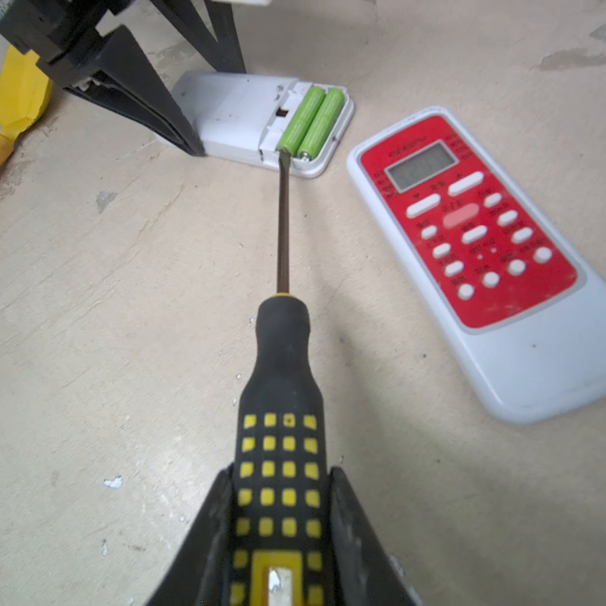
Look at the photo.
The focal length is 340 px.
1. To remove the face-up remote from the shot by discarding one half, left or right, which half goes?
right
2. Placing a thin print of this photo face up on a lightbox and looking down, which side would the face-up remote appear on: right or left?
right
